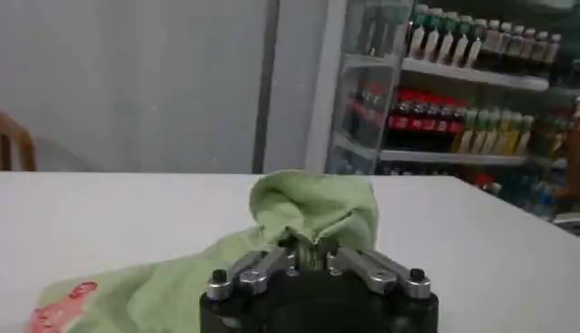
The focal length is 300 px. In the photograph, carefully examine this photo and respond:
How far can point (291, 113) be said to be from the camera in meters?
1.70

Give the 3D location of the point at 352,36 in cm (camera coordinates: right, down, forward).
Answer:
(27.3, -59.7, 133.0)

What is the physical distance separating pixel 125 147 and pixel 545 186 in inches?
87.83

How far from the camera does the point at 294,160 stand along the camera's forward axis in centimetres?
180.9

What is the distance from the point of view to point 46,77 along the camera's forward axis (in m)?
1.31

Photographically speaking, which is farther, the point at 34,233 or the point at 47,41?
the point at 47,41

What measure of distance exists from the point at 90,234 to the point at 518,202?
6.349 feet

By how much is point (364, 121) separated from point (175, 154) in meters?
1.00

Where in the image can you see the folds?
(313,213)

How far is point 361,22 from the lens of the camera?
4.147ft

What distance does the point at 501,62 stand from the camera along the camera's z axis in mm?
1321

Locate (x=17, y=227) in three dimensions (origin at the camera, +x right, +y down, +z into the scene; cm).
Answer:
(-33.4, 7.0, 36.3)

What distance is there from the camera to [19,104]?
4.312 feet

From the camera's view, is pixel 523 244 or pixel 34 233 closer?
pixel 34 233

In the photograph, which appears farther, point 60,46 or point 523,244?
point 60,46

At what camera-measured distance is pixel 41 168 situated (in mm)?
1430

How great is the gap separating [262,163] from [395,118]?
32.60 inches

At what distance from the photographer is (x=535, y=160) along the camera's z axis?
1494 mm
